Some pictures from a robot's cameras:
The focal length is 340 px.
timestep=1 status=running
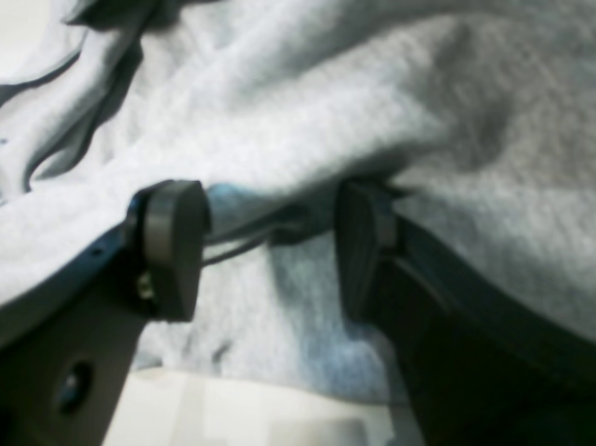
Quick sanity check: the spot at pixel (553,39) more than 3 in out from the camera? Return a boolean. true
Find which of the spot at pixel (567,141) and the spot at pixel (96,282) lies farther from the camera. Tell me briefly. The spot at pixel (567,141).
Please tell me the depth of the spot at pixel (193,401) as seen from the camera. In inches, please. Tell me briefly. 5 in or so.
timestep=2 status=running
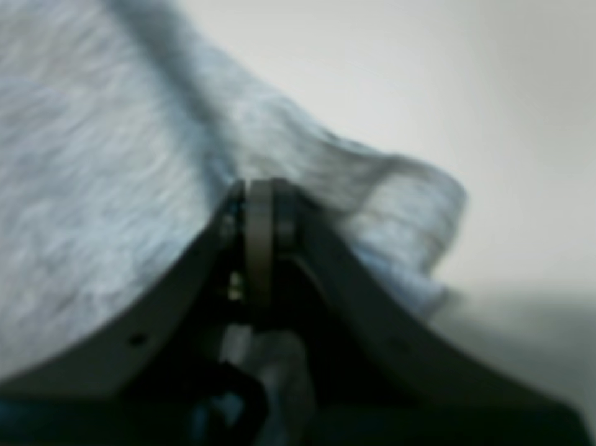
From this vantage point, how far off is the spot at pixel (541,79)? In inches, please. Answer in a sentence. The depth is 4 in.
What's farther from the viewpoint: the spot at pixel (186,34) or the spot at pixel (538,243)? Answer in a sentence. The spot at pixel (186,34) sits farther back.
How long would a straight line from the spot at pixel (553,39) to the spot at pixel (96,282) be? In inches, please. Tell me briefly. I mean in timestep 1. About 5 in apart.
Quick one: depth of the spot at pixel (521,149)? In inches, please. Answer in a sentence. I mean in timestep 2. It's about 4 in away.
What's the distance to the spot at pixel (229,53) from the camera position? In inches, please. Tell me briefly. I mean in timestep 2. About 5 in.
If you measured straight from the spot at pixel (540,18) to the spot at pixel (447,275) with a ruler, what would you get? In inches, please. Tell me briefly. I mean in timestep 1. roughly 3 in
